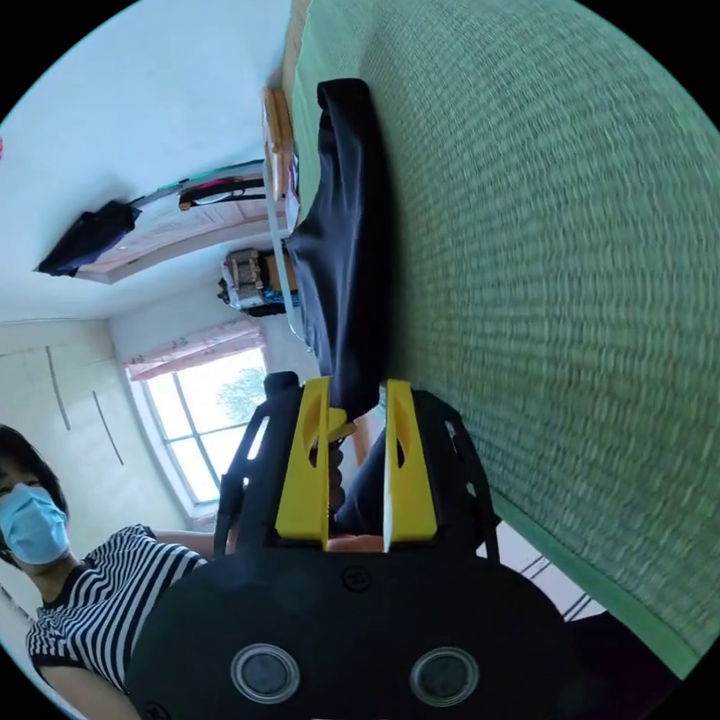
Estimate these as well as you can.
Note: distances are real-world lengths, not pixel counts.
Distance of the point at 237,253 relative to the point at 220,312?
roughly 1.22 m
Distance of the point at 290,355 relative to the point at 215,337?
roughly 1.32 m
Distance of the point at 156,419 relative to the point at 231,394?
roughly 1.85 m
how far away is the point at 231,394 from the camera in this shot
roughly 4.25 m
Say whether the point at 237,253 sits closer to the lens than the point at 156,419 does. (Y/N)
Y
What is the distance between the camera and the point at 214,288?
roughly 3.52 m
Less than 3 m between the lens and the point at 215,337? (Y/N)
N
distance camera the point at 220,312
roughly 3.65 m
